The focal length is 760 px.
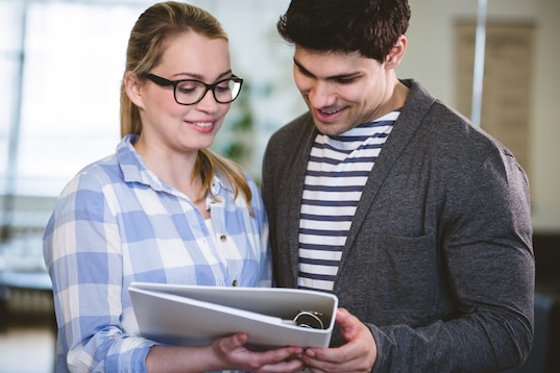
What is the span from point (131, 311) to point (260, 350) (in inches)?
11.1

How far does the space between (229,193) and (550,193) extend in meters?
5.05

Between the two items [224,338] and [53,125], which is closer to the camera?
[224,338]

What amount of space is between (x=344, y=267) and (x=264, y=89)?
486 centimetres

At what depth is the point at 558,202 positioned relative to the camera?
20.7 feet

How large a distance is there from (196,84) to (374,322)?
650 millimetres

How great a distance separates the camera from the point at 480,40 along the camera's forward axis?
604 centimetres

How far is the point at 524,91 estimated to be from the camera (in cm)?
628

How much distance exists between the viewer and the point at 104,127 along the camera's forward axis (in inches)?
261

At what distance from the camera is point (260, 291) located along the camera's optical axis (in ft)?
4.27

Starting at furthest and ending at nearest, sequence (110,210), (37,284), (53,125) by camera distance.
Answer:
(53,125), (37,284), (110,210)

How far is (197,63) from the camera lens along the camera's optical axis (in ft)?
5.35

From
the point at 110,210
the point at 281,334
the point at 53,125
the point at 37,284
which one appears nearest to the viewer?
the point at 281,334

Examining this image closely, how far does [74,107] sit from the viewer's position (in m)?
6.58

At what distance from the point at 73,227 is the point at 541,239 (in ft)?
16.1

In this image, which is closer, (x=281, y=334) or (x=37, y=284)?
(x=281, y=334)

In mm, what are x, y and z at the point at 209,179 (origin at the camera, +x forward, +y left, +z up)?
(1778, 166, 16)

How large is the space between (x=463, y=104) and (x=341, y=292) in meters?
4.82

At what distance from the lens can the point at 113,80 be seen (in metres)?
6.63

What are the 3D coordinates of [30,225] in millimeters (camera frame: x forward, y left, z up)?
(6465, 2130, -334)

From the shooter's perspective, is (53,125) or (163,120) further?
(53,125)

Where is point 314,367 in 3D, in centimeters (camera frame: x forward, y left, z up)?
(142, -6, -34)

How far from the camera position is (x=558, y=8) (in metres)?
6.26
